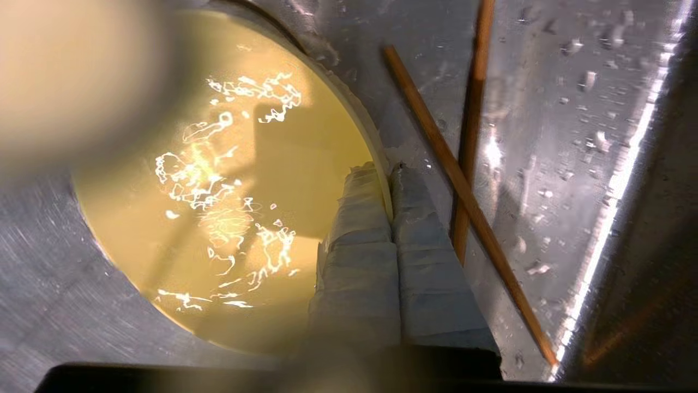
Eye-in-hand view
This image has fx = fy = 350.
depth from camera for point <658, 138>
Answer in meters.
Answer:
0.186 m
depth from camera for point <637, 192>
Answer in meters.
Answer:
0.198 m
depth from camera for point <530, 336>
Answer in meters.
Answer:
0.237 m
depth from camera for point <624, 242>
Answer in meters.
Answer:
0.208 m
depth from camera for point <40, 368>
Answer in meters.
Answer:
0.242 m
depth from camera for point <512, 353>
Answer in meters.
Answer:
0.241 m
